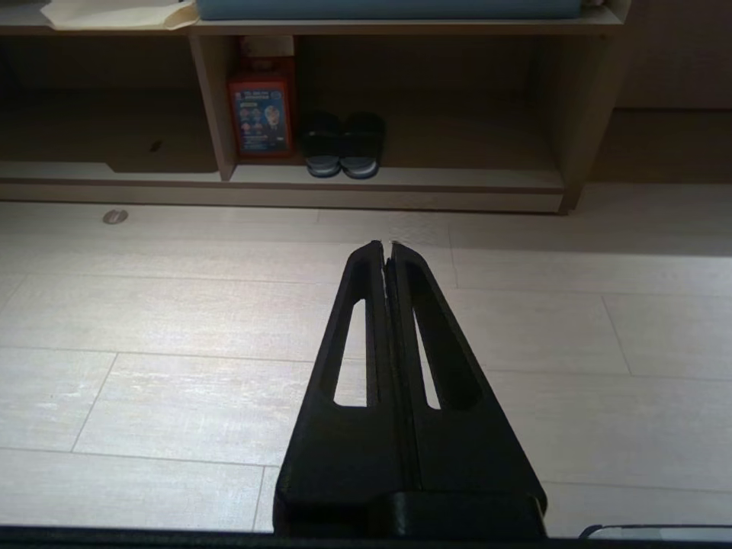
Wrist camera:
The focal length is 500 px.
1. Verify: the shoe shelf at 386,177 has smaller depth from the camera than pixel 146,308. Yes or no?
no
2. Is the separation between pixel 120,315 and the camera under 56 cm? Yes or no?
no
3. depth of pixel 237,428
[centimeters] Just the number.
80.4
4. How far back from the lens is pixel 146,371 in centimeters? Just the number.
87.7
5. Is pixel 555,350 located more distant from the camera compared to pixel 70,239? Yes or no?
no
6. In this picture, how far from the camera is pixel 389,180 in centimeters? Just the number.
117.8
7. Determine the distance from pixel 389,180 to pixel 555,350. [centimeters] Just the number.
53.0
